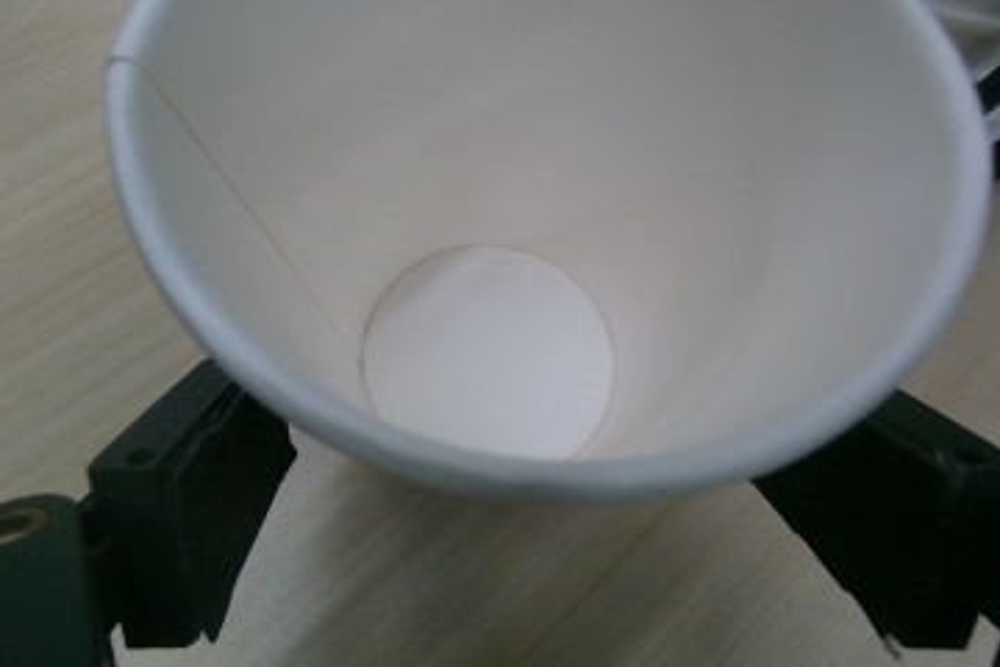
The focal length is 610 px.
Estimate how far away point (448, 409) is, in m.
0.127
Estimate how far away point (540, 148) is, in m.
0.118
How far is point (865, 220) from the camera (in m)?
0.070
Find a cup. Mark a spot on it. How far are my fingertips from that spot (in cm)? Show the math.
Where the fingertips would meet: at (507, 373), depth ~ 11.4 cm
Cup: at (534, 237), depth ~ 13.3 cm
Ahead = object depth - fingertip depth = 13.3 - 11.4 = 1.9 cm
Right of the fingertips ~ 0.8 cm
Down from the fingertips ~ -2.9 cm
Distance = sqrt(ahead**2 + right**2 + down**2) = sqrt(1.9**2 + 0.8**2 + (-2.9)**2) = 3.6 cm
